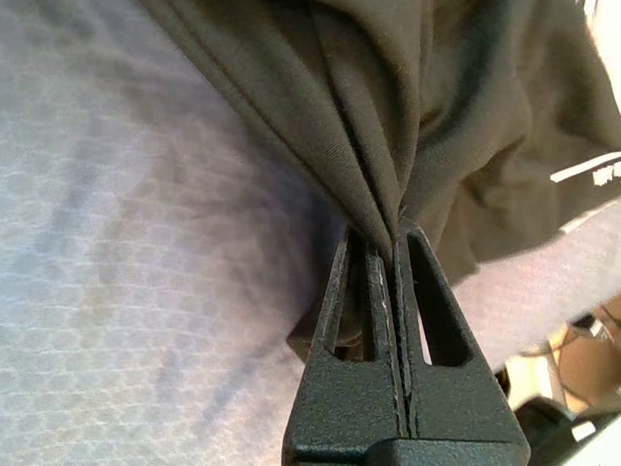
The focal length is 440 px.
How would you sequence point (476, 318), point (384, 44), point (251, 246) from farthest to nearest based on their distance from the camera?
point (476, 318) → point (251, 246) → point (384, 44)

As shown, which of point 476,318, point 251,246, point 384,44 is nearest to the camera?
point 384,44

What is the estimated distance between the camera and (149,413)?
0.592ft

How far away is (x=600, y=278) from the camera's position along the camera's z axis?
0.930 ft

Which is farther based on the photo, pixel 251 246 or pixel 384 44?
pixel 251 246

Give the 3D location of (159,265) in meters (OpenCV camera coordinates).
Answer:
(-0.055, 0.012, 0.164)

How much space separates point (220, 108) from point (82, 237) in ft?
0.21

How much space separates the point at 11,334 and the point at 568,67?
234mm

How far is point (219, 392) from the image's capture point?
188 millimetres

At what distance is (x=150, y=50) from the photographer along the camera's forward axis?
5.69 inches

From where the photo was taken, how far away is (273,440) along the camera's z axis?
8.21 inches

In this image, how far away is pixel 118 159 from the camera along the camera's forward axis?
0.494 feet

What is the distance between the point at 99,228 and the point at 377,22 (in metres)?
0.11

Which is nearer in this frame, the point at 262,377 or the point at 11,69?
the point at 11,69

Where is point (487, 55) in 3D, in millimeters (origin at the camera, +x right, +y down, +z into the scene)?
(64, -64, 156)

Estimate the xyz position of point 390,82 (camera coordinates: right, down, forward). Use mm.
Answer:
(24, -45, 131)

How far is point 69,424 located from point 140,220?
83mm

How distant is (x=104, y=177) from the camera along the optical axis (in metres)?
0.15

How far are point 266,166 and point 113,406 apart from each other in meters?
0.11

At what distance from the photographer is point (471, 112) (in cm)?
15.4

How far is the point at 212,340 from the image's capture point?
0.18 m

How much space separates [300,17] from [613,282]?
288 millimetres
